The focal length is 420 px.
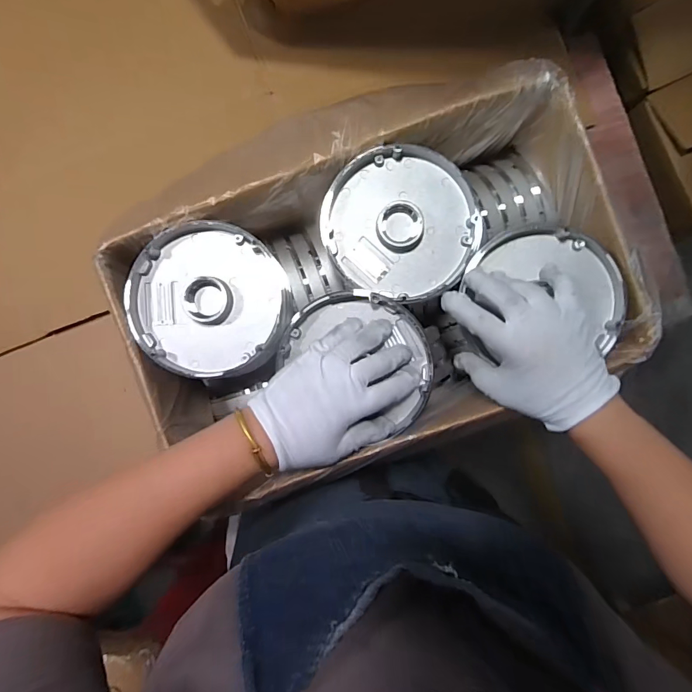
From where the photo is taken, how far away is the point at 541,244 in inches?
15.19

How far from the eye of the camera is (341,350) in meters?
0.354

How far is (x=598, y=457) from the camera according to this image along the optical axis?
0.331 m

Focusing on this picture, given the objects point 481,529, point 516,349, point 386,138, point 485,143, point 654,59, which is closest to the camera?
point 481,529

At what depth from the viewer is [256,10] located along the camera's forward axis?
0.554m

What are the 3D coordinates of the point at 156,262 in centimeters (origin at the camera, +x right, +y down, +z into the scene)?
(-17.3, -7.6, 38.2)

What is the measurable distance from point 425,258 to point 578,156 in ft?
0.544

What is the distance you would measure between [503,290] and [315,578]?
0.263m

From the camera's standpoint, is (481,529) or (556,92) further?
(556,92)

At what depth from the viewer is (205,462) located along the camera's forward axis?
1.063 ft

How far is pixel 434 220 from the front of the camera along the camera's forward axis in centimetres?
38.9

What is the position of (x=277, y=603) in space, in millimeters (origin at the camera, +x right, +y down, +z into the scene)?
(-35, 133, 215)

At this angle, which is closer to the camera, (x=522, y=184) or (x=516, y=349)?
(x=516, y=349)

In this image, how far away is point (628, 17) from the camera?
0.671m

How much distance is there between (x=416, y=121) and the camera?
0.366m

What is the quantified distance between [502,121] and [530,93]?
3.2 centimetres

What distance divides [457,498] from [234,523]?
300 millimetres

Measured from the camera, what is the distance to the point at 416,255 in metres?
0.392

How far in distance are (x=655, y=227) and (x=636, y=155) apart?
0.327 feet

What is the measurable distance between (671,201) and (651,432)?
1.983ft

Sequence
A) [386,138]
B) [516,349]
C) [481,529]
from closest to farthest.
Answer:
[481,529] → [516,349] → [386,138]

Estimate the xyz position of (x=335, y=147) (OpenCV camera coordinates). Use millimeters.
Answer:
(-9, -173, 364)
